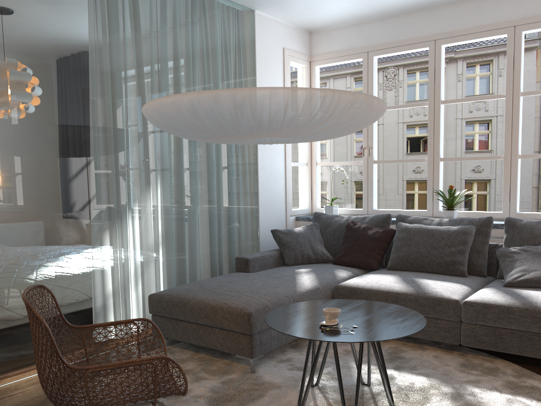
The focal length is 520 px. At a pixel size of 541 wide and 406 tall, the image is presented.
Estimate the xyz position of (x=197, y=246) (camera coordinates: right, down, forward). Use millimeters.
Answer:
(-619, 366, 4411)

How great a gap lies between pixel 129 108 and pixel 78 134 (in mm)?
481

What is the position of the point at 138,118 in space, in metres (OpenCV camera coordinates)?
(-0.98, -0.62, 3.91)

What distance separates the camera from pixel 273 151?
5252 millimetres

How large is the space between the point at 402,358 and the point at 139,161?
235 centimetres

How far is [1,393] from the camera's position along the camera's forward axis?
2988 millimetres

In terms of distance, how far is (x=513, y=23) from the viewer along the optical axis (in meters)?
4.51

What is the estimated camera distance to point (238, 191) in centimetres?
483

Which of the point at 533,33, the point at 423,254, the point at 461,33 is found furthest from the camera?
the point at 533,33

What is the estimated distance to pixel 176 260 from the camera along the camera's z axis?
4218mm

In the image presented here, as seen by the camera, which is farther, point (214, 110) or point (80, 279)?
point (80, 279)

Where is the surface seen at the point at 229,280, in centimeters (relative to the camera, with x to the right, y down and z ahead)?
(-31, 60, 401)

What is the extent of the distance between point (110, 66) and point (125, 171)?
733 millimetres

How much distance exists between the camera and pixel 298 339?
12.6 feet

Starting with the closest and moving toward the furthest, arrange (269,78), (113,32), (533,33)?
(113,32) → (269,78) → (533,33)

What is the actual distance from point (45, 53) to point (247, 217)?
7.43ft

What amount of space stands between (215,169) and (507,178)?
2.57m

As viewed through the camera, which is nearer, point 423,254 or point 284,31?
point 423,254

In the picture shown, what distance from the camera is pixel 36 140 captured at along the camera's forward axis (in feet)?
10.8

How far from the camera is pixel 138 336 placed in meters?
2.88

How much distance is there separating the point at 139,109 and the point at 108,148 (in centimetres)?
42

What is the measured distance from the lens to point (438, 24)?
193 inches

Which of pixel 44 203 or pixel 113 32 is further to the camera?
pixel 113 32
